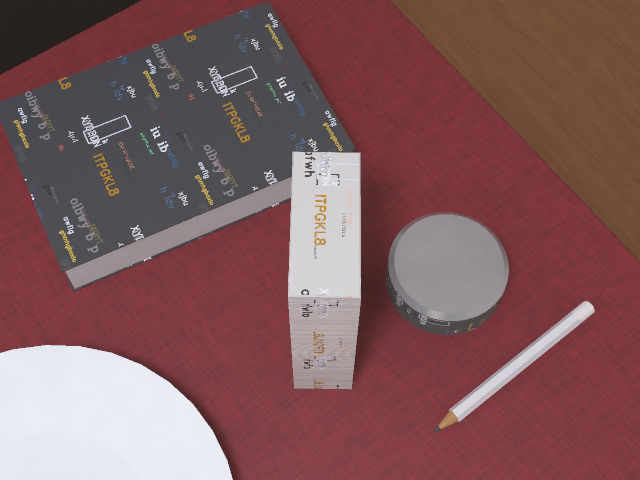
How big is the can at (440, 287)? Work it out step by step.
Real span ≈ 8.8 cm
Opposite edges: (426, 331), (465, 215)
Span in the image = √((465 − 426)² + (331 − 215)²) = 122 px
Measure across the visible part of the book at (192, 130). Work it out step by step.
Real span ≈ 23.0 cm
Opposite edges: (32, 198), (314, 79)
Span in the image = √((314 − 32)² + (198 − 79)²) = 306 px
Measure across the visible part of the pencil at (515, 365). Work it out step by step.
Real span ≈ 14.7 cm
Opposite edges: (434, 431), (591, 304)
Span in the image = √((591 − 434)² + (431 − 304)²) = 202 px
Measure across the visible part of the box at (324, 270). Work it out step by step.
Real span ≈ 3.9 cm
Opposite edges: (289, 270), (360, 270)
Span in the image = 360 − 289 = 71 px
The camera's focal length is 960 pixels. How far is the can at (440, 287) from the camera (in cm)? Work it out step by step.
Distance from the camera = focal length × real span / span in the image = 960 × 8.8 / 122 = 69.2 cm
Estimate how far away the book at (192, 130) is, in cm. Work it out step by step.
Distance from the camera = focal length × real span / span in the image = 960 × 23.0 / 306 = 72.2 cm
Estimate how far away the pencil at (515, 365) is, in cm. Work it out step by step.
Distance from the camera = focal length × real span / span in the image = 960 × 14.7 / 202 = 69.9 cm
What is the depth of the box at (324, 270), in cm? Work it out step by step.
Distance from the camera = focal length × real span / span in the image = 960 × 3.9 / 71 = 52.7 cm
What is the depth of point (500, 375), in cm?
66.3
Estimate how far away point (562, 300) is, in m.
0.70
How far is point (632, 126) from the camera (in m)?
1.53
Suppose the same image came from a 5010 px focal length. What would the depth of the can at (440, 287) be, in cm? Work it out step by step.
Distance from the camera = focal length × real span / span in the image = 5010 × 8.8 / 122 = 361.4 cm
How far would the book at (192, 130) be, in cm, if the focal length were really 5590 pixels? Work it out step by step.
Distance from the camera = focal length × real span / span in the image = 5590 × 23.0 / 306 = 420.2 cm
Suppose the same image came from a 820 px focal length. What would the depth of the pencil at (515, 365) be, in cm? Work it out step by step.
Distance from the camera = focal length × real span / span in the image = 820 × 14.7 / 202 = 59.7 cm
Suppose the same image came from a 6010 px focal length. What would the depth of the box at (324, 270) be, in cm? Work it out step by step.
Distance from the camera = focal length × real span / span in the image = 6010 × 3.9 / 71 = 330.1 cm
